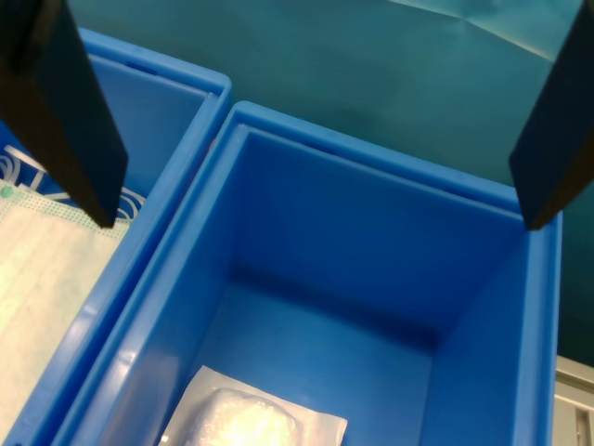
Between point (453, 399) and the end bin at (390, 280), the lens is nearest to point (453, 399).
The real-world distance between the white packet at (251, 419) and the end bin at (390, 280) is approximately 11.1cm.
Of point (60, 213) and point (517, 321), the camera is closer to point (517, 321).
Seen from the camera, the white packet at (251, 419) lies at a depth of 27.2cm.
Point (338, 159) sits 27.1cm from the camera.
Measured in 3D, the distance from point (60, 213) to point (444, 177) is 24.4cm.
